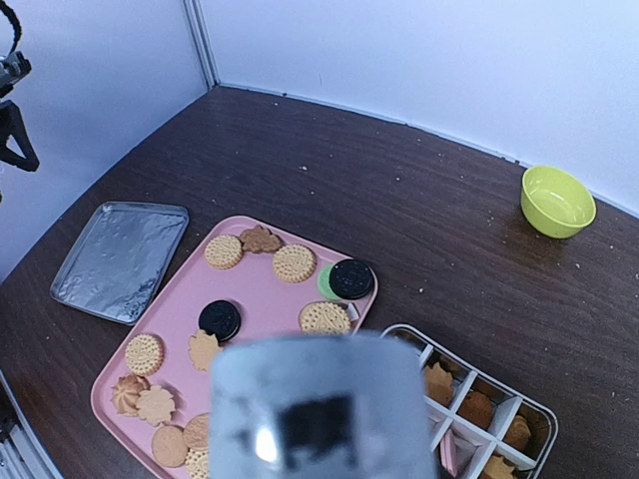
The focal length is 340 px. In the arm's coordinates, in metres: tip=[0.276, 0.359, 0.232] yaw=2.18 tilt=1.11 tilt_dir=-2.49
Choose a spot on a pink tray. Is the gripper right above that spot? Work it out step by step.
Pink tray: at (270, 303)
Spot straight below the gripper: (350, 454)
Error right in the picture ≈ -0.080 m
Error up in the picture ≈ 0.158 m
Picture right, in the arm's axes = (cos(yaw), sin(yaw)) = (cos(2.18), sin(2.18)) = (-0.572, 0.820)
Picture up, in the arm's axes = (-sin(yaw), cos(yaw)) = (-0.820, -0.572)
Move = error right * picture right + error up * picture up = -0.080 * (-0.572, 0.820) + 0.158 * (-0.820, -0.572) = (-0.084, -0.156) m
New position = tip + move = (0.276, 0.359) + (-0.084, -0.156) = (0.192, 0.203) m
Distance to move = sqrt((-0.084)^2 + (-0.156)^2) = 0.177 m
Lined up (within 0.02 m)? 0.177 >= 0.02, so no
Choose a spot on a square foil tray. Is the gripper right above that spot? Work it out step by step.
Square foil tray: at (112, 271)
Spot straight below the gripper: (350, 454)
Error right in the picture ≈ -0.311 m
Error up in the picture ≈ 0.204 m
Picture right, in the arm's axes = (cos(yaw), sin(yaw)) = (cos(2.18), sin(2.18)) = (-0.572, 0.820)
Picture up, in the arm's axes = (-sin(yaw), cos(yaw)) = (-0.820, -0.572)
Move = error right * picture right + error up * picture up = -0.311 * (-0.572, 0.820) + 0.204 * (-0.820, -0.572) = (0.011, -0.372) m
New position = tip + move = (0.276, 0.359) + (0.011, -0.372) = (0.287, -0.013) m
Distance to move = sqrt(0.011^2 + (-0.372)^2) = 0.372 m
Lined up (within 0.02 m)? 0.372 >= 0.02, so no
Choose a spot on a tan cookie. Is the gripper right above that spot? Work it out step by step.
Tan cookie: at (294, 261)
Spot straight below the gripper: (350, 454)
Error right in the picture ≈ -0.054 m
Error up in the picture ≈ 0.204 m
Picture right, in the arm's axes = (cos(yaw), sin(yaw)) = (cos(2.18), sin(2.18)) = (-0.572, 0.820)
Picture up, in the arm's axes = (-sin(yaw), cos(yaw)) = (-0.820, -0.572)
Move = error right * picture right + error up * picture up = -0.054 * (-0.572, 0.820) + 0.204 * (-0.820, -0.572) = (-0.136, -0.161) m
New position = tip + move = (0.276, 0.359) + (-0.136, -0.161) = (0.140, 0.198) m
Distance to move = sqrt((-0.136)^2 + (-0.161)^2) = 0.211 m
Lined up (within 0.02 m)? 0.211 >= 0.02, so no
